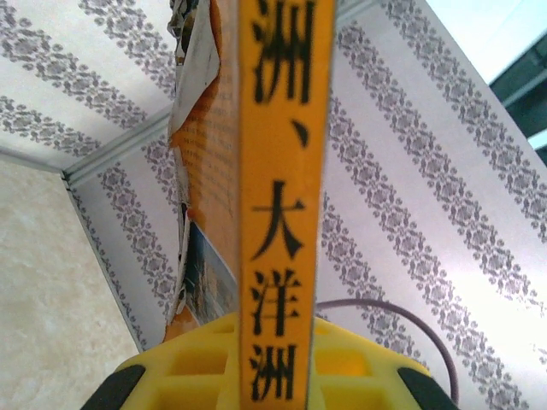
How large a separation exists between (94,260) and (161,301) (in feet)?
0.59

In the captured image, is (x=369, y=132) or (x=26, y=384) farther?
(x=369, y=132)

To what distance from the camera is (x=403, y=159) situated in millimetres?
743

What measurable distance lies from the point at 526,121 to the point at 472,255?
2224 millimetres

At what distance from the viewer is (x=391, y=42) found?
0.77 metres

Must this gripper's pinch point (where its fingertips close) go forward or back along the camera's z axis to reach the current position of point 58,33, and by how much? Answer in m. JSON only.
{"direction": "forward", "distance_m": 0.400}

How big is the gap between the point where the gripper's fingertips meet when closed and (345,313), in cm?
69.0

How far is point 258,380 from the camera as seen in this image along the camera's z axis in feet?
0.18

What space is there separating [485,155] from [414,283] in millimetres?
314

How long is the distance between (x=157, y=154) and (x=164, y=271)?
11.22 inches

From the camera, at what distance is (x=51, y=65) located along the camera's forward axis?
536 millimetres

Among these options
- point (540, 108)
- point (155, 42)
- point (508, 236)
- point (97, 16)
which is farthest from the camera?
point (540, 108)

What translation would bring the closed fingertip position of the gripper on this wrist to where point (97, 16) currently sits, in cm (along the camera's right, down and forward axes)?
(-25.8, -32.3, 40.7)

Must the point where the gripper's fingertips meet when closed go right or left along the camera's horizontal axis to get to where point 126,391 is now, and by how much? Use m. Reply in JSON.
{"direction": "left", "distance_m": 0.025}

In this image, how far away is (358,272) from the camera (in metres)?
0.74

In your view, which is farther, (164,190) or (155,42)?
(164,190)

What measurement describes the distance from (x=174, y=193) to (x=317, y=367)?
0.78 metres

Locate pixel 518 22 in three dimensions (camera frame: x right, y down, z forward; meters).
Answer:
(1.393, -1.030, 1.852)

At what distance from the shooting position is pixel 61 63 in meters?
0.54

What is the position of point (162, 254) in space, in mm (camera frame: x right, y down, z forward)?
(-250, 112, 801)

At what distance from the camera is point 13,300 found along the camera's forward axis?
49.0 centimetres

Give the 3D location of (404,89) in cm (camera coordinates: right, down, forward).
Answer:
(31.0, -26.9, 75.7)

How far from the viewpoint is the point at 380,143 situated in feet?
2.47

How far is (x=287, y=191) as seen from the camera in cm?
4.6

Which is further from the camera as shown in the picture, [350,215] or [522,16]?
[522,16]

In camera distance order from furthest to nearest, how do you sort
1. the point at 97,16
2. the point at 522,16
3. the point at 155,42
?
the point at 522,16
the point at 155,42
the point at 97,16

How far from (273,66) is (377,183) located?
747mm
